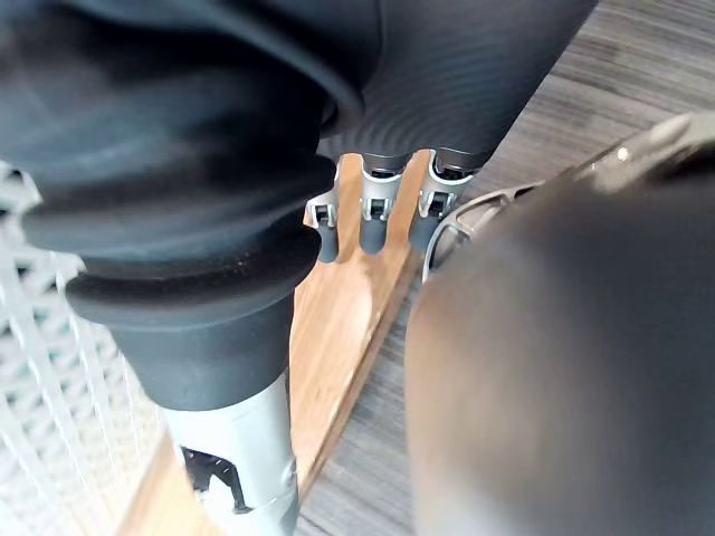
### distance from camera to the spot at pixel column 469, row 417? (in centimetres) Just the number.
7.3

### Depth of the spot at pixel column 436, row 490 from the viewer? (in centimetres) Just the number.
8.4

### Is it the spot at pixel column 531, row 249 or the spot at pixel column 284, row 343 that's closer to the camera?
spot at pixel column 284, row 343

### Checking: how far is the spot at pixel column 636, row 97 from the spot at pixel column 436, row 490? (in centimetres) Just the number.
61.0

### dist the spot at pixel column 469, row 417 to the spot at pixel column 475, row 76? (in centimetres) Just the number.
6.8

